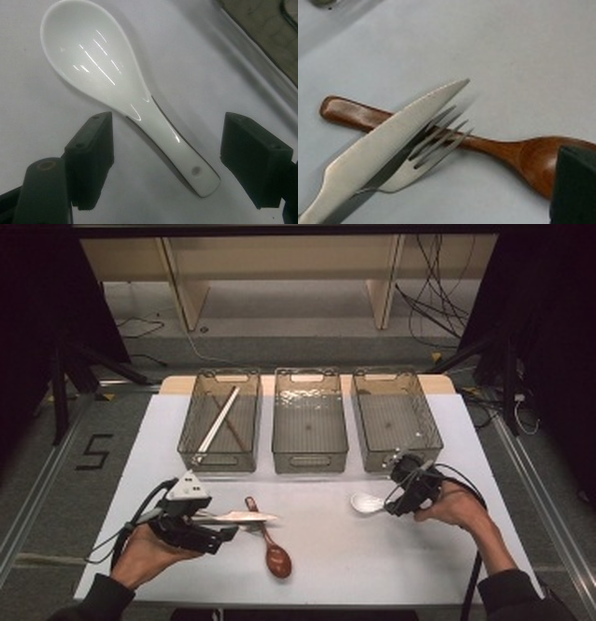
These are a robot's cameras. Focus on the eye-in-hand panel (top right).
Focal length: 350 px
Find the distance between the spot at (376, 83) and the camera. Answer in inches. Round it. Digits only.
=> 9
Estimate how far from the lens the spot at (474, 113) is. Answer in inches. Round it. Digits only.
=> 9
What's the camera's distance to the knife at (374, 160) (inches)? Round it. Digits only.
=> 7
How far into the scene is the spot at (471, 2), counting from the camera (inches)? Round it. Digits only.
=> 11
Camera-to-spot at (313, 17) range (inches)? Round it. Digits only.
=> 9
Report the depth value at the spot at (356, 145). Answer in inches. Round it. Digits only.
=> 7
